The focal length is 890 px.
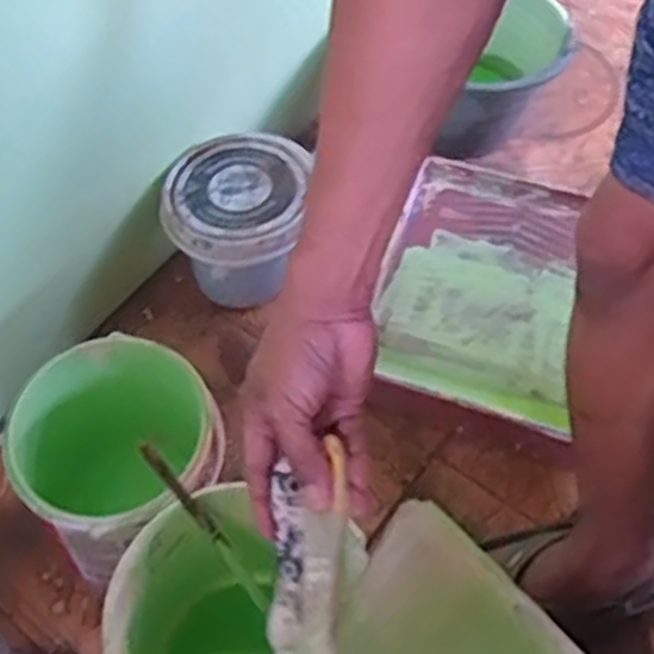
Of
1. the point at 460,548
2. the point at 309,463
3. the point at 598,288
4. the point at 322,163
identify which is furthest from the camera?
the point at 460,548

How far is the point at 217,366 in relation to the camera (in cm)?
106.9

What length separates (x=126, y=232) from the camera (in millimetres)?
1049

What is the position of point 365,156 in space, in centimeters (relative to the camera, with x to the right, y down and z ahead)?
(1.8, -8.3, 43.4)

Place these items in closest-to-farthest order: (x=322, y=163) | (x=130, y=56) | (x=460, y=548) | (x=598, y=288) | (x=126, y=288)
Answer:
1. (x=322, y=163)
2. (x=598, y=288)
3. (x=460, y=548)
4. (x=130, y=56)
5. (x=126, y=288)

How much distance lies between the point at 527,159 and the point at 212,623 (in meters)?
0.739

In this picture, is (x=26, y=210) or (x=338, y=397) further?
(x=26, y=210)

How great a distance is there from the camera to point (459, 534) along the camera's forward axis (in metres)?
0.734

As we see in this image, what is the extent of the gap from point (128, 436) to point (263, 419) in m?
0.458

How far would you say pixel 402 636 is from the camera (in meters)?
0.724

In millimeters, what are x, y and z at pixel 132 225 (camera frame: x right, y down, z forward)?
(-233, -121, 1049)

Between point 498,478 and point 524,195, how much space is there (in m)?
0.373

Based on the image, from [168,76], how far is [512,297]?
1.581ft

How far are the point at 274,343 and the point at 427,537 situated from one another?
280mm

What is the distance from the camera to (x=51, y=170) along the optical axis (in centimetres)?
87.5

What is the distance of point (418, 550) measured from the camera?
2.349 ft

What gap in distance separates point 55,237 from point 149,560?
0.361 metres

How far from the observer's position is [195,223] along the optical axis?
0.982 meters

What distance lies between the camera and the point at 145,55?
0.891 metres

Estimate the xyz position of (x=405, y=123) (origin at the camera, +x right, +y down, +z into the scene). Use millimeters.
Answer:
(37, -98, 427)

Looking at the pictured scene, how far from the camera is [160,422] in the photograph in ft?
3.098

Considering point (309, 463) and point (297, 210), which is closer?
point (309, 463)

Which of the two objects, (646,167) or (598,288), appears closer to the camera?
(646,167)
